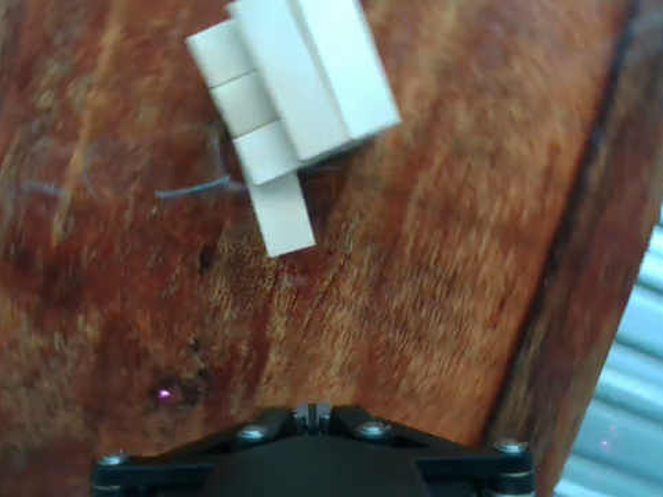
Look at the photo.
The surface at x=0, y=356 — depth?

38.6 cm.

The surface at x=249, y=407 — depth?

40.3 cm.

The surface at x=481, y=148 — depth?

39.4 cm.

